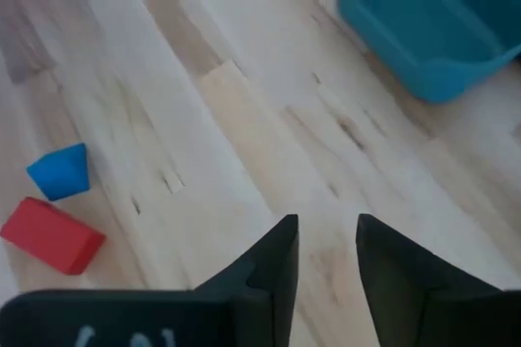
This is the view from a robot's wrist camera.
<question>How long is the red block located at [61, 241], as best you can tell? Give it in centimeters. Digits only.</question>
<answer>6</answer>
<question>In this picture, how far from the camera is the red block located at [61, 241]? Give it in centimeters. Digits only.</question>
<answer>21</answer>
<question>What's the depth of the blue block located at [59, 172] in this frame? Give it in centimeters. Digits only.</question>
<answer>23</answer>
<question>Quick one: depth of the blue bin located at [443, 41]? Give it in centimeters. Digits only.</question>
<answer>25</answer>
